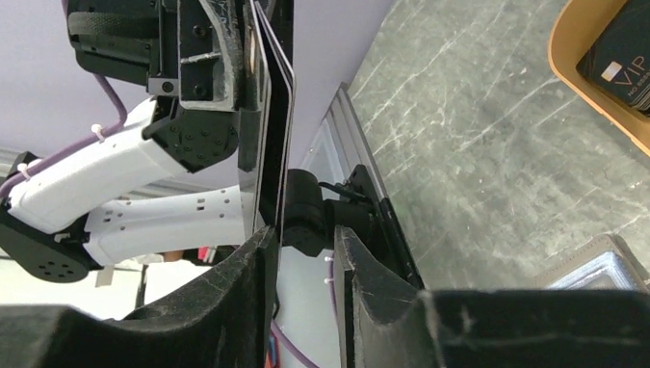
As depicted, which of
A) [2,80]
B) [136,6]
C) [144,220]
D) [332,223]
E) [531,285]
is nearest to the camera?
[136,6]

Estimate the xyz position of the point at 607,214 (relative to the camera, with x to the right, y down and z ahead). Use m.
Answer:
(0.185, 0.020, 0.274)

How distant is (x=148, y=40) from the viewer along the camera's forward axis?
28.0 cm

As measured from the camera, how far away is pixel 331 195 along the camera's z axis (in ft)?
1.959

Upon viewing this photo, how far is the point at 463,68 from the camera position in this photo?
43.8 cm

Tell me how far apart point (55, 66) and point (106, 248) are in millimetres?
333

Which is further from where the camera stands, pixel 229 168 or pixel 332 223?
pixel 229 168

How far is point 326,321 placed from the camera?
0.602 meters

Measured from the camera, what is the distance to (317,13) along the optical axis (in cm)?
63.4

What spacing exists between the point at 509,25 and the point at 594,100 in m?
0.166

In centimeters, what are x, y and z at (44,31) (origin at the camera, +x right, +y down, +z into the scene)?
(-38.9, -21.2, 56.9)

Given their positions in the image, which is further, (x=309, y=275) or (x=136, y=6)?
(x=309, y=275)

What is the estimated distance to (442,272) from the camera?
40.6 centimetres

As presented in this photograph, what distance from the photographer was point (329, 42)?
670mm

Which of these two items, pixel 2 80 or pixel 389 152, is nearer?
pixel 389 152

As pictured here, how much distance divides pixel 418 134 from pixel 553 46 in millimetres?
214

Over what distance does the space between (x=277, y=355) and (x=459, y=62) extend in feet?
1.880

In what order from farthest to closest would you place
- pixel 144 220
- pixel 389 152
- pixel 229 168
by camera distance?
pixel 229 168, pixel 389 152, pixel 144 220

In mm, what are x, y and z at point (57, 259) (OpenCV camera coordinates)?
(-276, 78, 426)

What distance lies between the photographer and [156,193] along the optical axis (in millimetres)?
694

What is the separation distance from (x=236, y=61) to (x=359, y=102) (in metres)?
0.512

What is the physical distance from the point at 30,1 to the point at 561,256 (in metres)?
0.676

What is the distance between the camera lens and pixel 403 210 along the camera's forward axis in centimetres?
48.9
